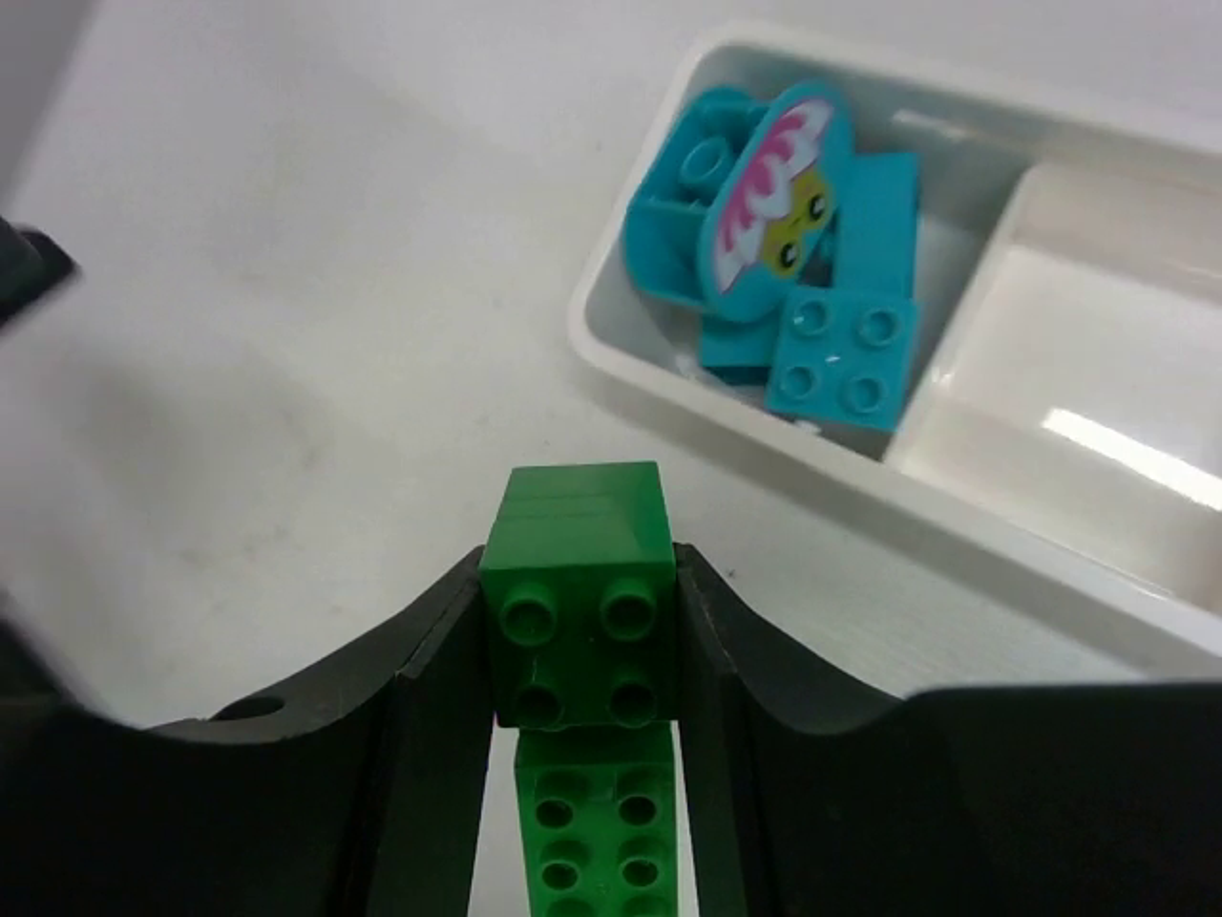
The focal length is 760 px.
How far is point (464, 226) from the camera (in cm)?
29.2
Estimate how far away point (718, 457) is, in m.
0.246
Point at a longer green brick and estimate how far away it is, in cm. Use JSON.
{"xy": [596, 841], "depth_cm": 14.4}
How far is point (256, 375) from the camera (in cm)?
32.6
